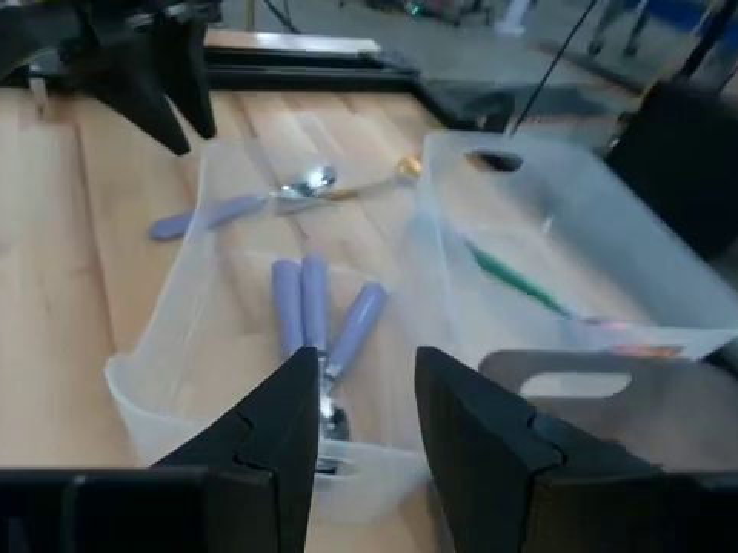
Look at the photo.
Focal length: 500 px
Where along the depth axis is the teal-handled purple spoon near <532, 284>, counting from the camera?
Approx. 39.0 centimeters
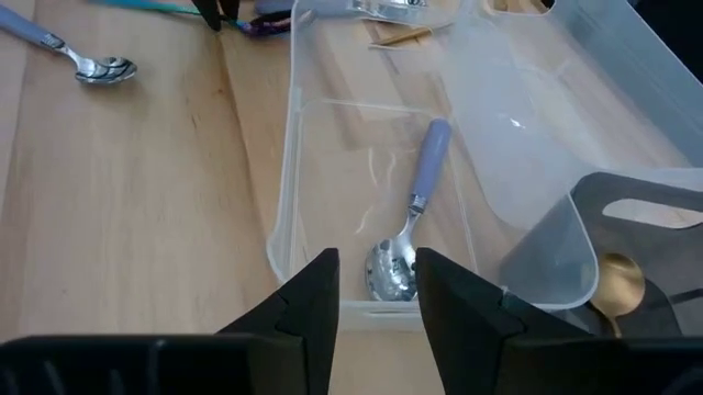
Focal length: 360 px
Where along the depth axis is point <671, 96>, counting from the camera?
Approx. 31.9 centimeters
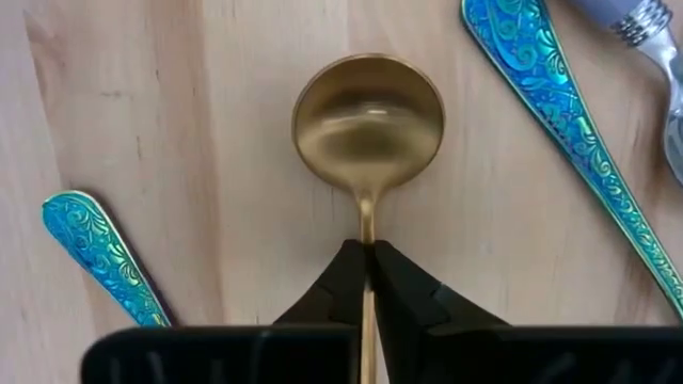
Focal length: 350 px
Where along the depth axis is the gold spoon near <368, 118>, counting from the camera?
Approx. 8.7 centimeters
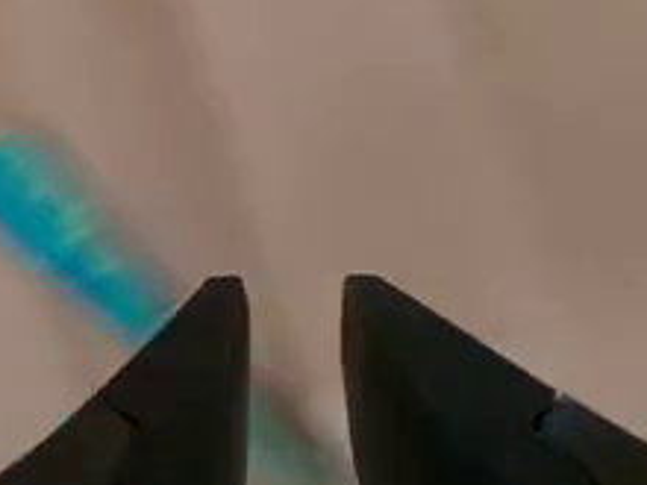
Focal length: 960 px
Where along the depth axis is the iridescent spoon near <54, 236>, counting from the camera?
Approx. 17.6 centimeters
